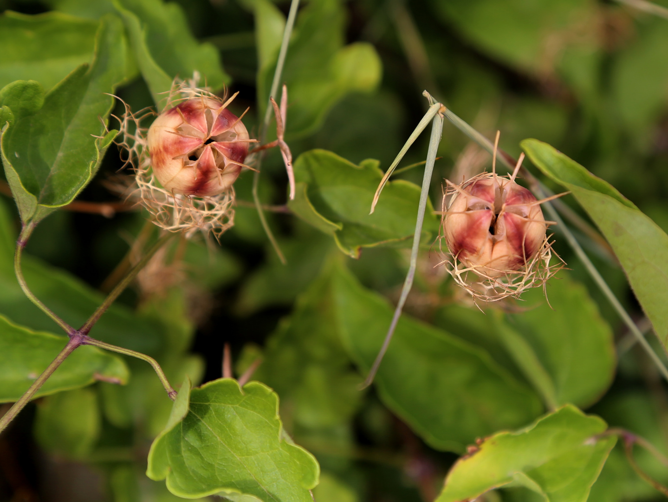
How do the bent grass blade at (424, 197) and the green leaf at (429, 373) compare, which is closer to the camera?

The bent grass blade

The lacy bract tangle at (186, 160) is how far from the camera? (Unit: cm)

14.4 cm

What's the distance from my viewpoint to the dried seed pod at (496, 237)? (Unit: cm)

13.9 cm

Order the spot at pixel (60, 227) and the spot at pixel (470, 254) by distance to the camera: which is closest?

The spot at pixel (470, 254)

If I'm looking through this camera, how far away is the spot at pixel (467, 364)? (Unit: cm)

20.6 cm

